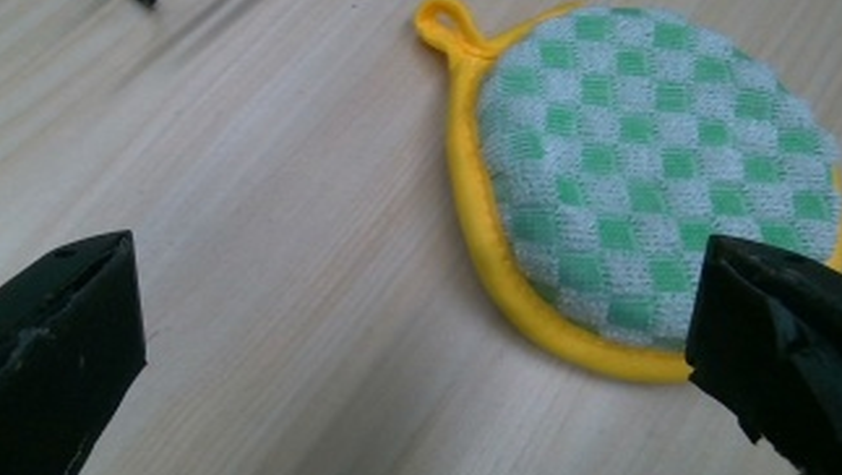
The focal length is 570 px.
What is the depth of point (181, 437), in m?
0.146
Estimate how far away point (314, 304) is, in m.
0.162
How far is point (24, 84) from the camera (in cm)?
17.7
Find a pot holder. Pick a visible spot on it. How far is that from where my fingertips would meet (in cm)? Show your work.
Where the fingertips would meet: at (413, 254), depth ≈ 11.2 cm
Pot holder: at (655, 183), depth ≈ 15.4 cm
Forward = object depth − fingertip depth = 15.4 − 11.2 = 4.2 cm
Right of the fingertips ≈ 7.0 cm
Down from the fingertips ≈ -1.7 cm
Straight-line distance = √(forward² + right² + down²) = √(4.2² + 7.0² + (-1.7)²) = 8.3 cm
